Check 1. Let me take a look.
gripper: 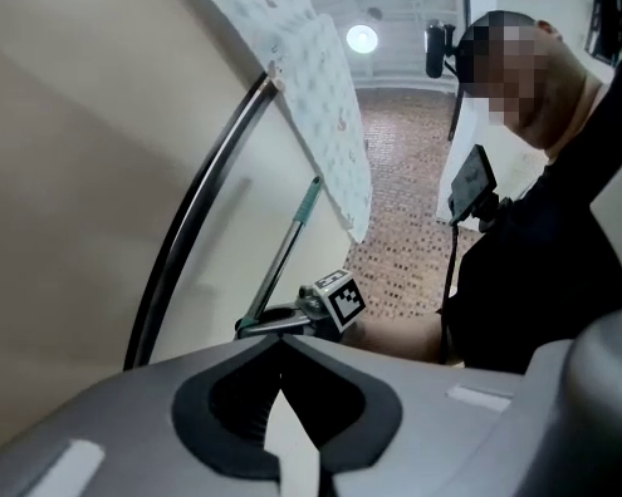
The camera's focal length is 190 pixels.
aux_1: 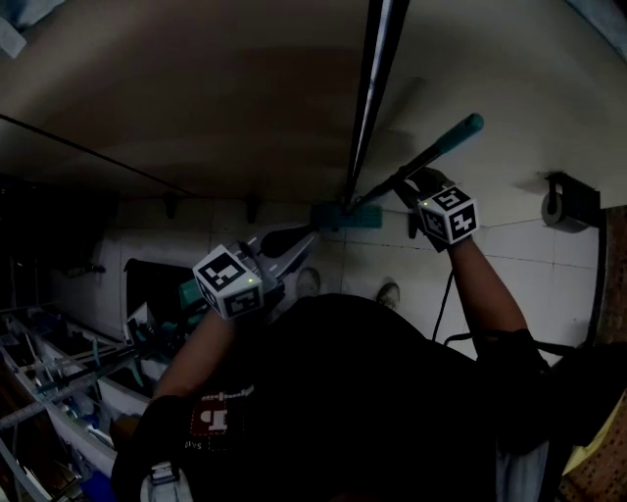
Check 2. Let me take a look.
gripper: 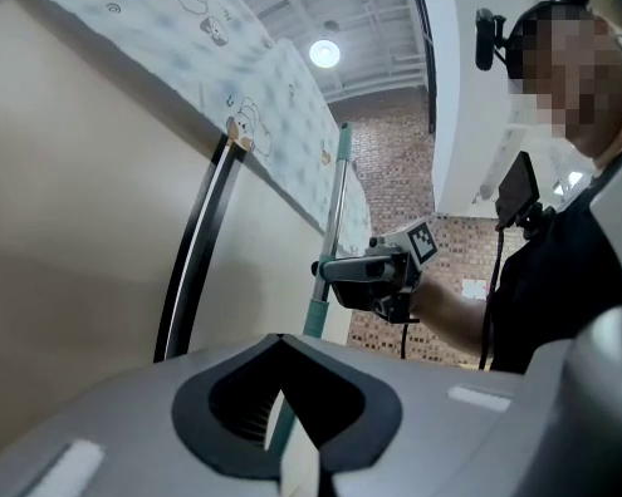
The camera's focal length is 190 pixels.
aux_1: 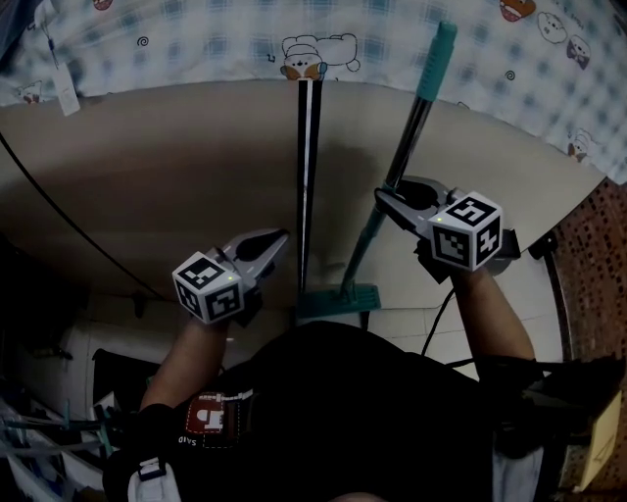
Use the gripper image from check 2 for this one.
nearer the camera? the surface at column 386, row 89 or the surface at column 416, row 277 The surface at column 416, row 277
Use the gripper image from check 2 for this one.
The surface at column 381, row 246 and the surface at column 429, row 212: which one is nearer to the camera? The surface at column 381, row 246
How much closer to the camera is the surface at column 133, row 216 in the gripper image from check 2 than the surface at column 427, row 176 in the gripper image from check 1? 8.0 ft
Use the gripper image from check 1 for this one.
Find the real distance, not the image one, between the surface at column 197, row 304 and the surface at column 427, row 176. 10.6 ft
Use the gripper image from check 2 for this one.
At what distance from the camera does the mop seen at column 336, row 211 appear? 0.9 ft
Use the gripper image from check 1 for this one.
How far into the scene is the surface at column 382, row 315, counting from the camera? 7.5 ft
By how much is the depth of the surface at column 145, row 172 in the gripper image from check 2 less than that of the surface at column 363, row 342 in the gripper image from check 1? 0.5 ft
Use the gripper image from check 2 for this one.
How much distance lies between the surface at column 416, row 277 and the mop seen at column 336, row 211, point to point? 0.5 ft
